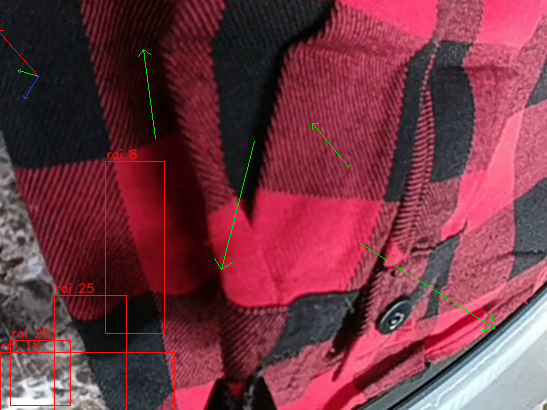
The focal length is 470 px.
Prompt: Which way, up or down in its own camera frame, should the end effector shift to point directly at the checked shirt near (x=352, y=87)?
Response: up

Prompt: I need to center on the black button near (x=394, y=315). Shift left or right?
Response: right

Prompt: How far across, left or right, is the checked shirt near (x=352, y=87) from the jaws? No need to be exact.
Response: right 20mm

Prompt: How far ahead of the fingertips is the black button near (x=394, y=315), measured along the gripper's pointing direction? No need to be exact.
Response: 25mm

